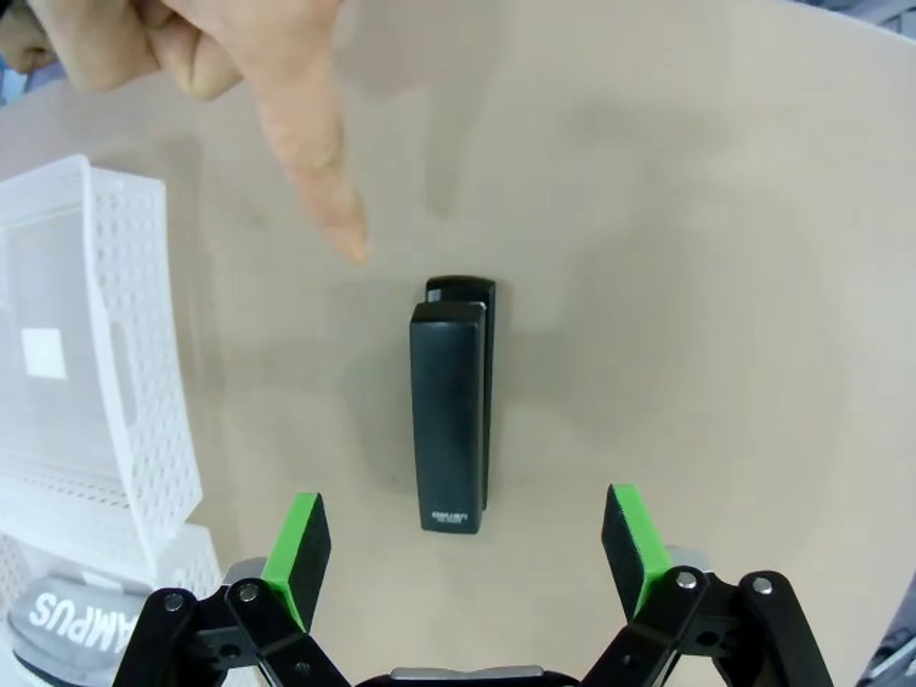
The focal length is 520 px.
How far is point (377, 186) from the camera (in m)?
0.237
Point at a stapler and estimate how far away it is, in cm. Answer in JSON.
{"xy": [451, 415], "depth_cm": 21.0}
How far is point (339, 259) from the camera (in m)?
0.248
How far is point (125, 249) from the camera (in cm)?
21.4
